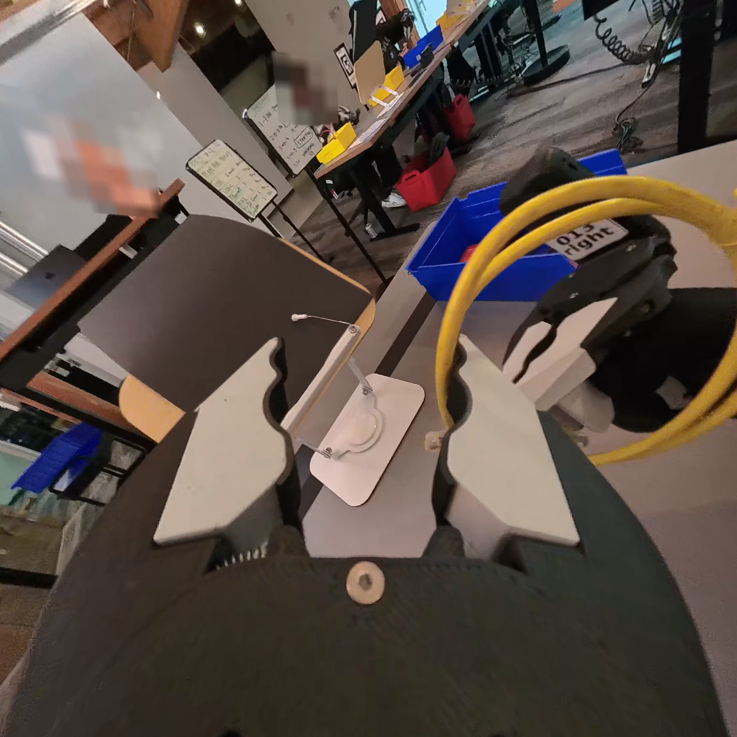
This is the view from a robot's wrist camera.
How far into the scene is the spot at (491, 497), counting from the camera? -> 7 cm.
What's the depth to the spot at (86, 40)? -> 317 cm.
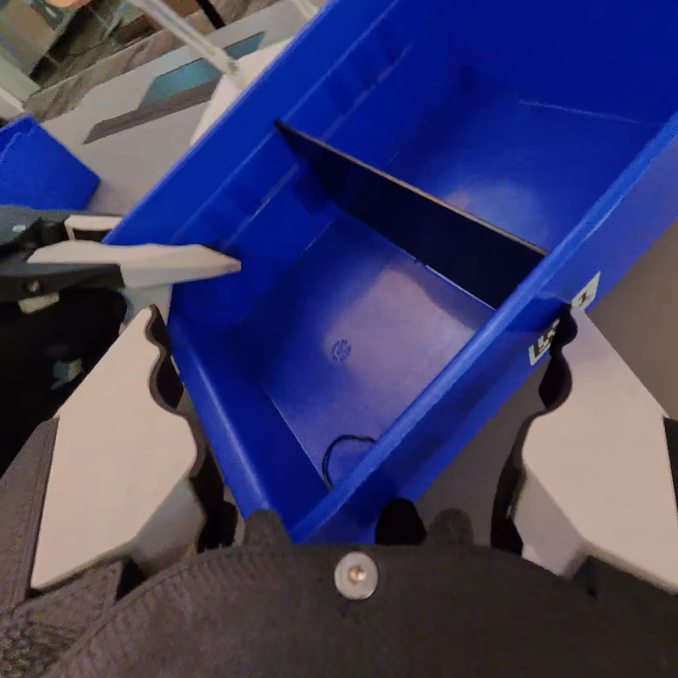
How far into the scene is the spot at (120, 306), counting from the camera? -> 22 cm.
What's the depth to the spot at (319, 243)? -> 27 cm.
